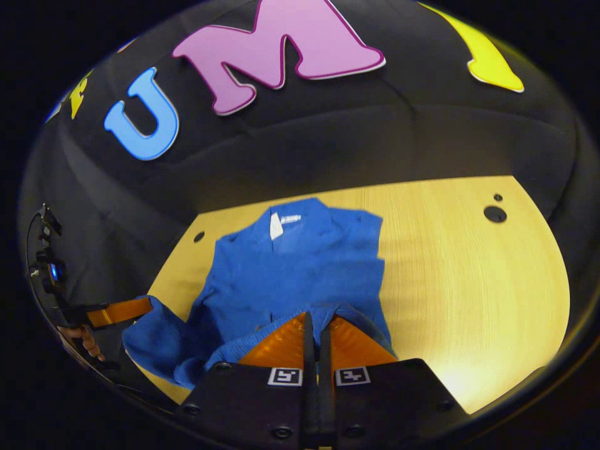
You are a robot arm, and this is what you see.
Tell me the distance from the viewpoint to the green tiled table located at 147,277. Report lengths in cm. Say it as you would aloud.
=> Green tiled table not visible
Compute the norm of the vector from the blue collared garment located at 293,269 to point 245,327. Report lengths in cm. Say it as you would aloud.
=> Sixteen centimetres
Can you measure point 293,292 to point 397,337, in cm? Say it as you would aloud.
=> Twenty centimetres
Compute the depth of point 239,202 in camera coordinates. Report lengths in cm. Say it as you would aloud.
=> Sixty-four centimetres
